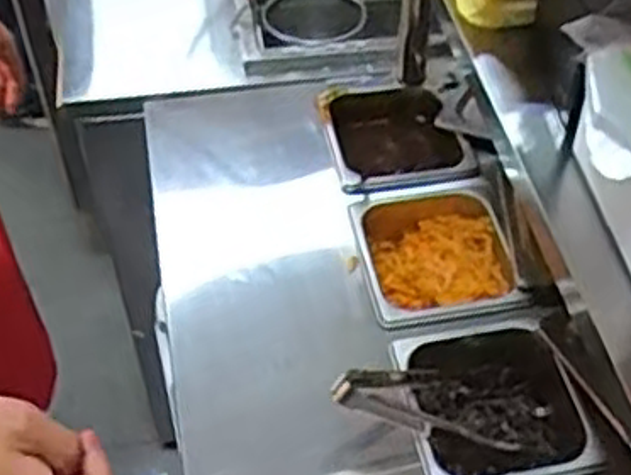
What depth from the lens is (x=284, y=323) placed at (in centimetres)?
94.4

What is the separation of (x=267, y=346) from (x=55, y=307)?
3.653 ft

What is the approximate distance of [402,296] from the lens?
100.7 centimetres

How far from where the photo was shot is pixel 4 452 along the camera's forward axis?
526 millimetres

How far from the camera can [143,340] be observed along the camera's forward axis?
147.0 cm

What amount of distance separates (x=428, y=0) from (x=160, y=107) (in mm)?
339

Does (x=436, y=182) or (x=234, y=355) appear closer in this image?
(x=234, y=355)

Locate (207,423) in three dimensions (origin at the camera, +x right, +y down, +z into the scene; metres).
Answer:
(-0.096, 0.167, 0.890)

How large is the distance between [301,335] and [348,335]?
0.045 meters

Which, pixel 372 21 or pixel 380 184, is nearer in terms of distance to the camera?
pixel 380 184

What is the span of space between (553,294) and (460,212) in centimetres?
17.0

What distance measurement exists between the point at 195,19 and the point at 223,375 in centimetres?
76.0

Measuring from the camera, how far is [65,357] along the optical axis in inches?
66.95

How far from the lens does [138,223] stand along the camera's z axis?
1442 mm

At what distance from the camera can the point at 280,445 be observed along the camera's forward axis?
0.887 m

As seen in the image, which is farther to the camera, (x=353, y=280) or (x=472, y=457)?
(x=353, y=280)

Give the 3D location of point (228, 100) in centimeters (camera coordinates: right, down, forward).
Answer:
(-10.5, -16.4, 120.6)

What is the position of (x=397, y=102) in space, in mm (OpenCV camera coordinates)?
(98, -160, 1173)

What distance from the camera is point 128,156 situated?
1.297m

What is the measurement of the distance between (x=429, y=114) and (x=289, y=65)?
0.194 m

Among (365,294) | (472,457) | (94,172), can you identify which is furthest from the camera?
(94,172)

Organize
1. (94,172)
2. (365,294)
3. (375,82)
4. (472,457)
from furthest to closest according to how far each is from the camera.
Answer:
1. (94,172)
2. (375,82)
3. (365,294)
4. (472,457)

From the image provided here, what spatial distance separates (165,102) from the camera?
3.840 feet
